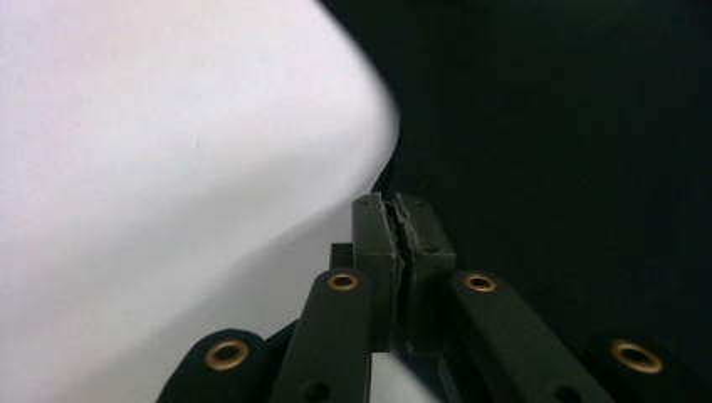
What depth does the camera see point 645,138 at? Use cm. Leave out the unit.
17.8
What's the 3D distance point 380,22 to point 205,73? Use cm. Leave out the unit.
9.4
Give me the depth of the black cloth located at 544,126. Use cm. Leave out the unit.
17.0
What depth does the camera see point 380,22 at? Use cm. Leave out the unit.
19.3
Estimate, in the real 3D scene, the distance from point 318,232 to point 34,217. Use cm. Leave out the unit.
9.2
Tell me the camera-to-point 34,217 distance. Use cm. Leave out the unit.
11.7
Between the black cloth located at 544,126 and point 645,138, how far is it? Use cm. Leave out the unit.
5.5
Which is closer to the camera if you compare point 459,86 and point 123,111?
point 123,111
